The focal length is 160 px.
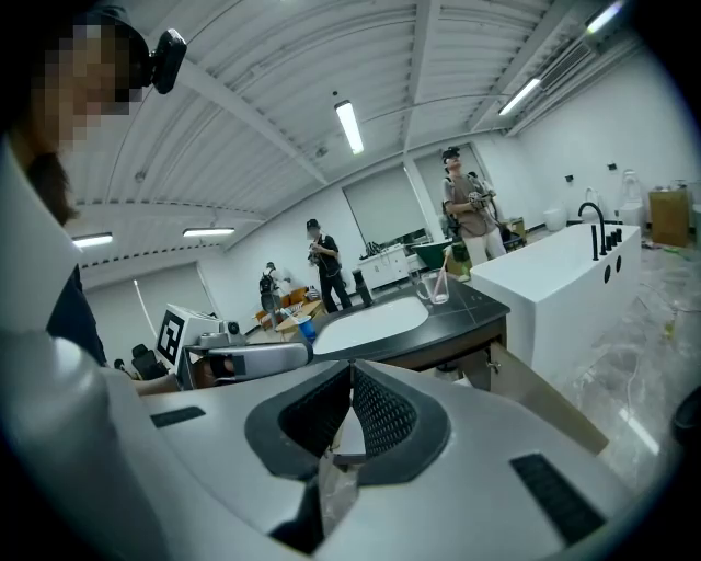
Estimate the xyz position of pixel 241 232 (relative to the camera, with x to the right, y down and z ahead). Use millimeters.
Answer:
(-3132, -1293, 4092)

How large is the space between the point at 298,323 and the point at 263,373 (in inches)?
22.25

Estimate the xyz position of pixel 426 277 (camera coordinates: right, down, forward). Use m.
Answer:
(0.256, -0.003, 0.544)

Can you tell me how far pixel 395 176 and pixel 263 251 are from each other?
3916 mm

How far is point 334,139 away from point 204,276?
454.7cm

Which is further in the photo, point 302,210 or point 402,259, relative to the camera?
point 302,210

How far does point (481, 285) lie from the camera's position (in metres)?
1.012

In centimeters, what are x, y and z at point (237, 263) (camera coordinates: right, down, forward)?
(-346.2, -45.2, 439.1)

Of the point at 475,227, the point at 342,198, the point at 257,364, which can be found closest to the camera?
the point at 257,364

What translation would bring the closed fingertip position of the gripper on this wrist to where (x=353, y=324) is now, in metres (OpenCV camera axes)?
(0.010, 0.134, 0.547)

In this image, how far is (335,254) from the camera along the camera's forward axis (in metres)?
2.521

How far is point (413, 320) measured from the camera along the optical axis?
0.497m

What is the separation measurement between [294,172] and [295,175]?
5.13 inches

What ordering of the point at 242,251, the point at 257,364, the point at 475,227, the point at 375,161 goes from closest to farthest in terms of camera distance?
the point at 257,364 < the point at 475,227 < the point at 375,161 < the point at 242,251

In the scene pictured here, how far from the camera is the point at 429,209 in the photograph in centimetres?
343.9

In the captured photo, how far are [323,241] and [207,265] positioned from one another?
3.837 metres

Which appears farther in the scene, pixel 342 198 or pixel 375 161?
pixel 342 198

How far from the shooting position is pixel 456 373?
3.136ft

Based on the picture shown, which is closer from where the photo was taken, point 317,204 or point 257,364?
point 257,364

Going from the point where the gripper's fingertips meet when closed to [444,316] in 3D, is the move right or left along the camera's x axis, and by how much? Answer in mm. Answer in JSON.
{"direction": "right", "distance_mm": 272}

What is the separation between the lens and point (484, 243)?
138.6cm

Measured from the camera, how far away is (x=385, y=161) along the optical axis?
3.367m

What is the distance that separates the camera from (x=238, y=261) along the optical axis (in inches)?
172.10

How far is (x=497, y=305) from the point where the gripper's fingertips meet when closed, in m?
0.470

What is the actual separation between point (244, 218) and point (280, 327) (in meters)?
2.662

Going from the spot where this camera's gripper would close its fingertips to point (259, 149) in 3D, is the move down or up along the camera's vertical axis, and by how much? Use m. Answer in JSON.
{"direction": "up", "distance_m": 1.846}

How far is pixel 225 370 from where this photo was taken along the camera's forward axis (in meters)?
0.136
